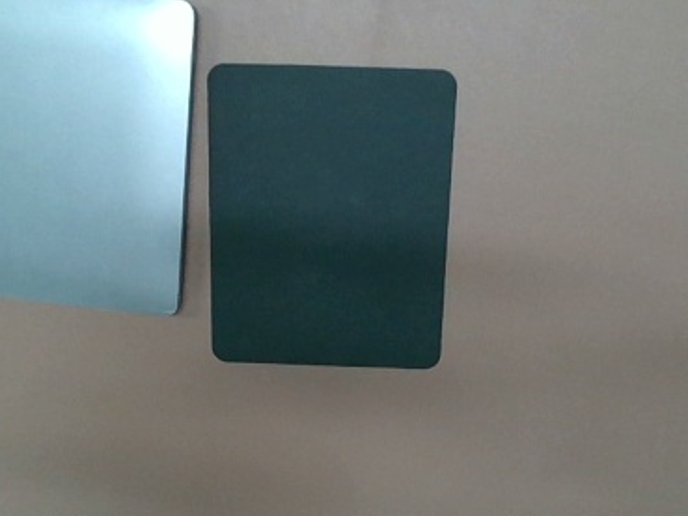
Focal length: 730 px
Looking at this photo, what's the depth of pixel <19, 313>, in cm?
51.7
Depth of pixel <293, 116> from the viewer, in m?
0.480
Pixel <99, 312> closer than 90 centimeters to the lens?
yes
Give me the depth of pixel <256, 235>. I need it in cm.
49.9
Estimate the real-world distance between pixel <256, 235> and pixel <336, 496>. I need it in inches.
8.2
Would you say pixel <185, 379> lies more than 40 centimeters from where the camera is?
yes
